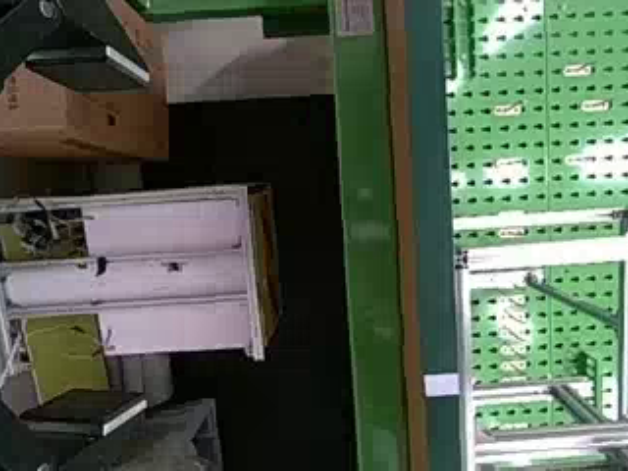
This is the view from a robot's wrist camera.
(1) Could you estimate how far the spot at (x=597, y=203) is from the camera? No need to be exact.
Solution: 1164 mm
(2) what is distance of the spot at (x=507, y=293) to the camera
No need to be exact.
Solution: 1204 mm
(3) From the camera's point of view, is the spot at (x=258, y=163) or the spot at (x=116, y=244) farther away?
Solution: The spot at (x=258, y=163)
(4) Does the spot at (x=475, y=32) sit beyond the 2000 mm mark from the camera? Yes or no?
Solution: No
(5) Give the depth of the spot at (x=574, y=352) relative to the camera. No need to be exact.
Solution: 1205 mm
(6) At what distance from the camera does the spot at (x=473, y=163) appear? No need to be exact.
Solution: 1180 mm
(7) Tell me how far it is between the spot at (x=507, y=293) and the spot at (x=597, y=203). No need to be exact.
Solution: 370 mm
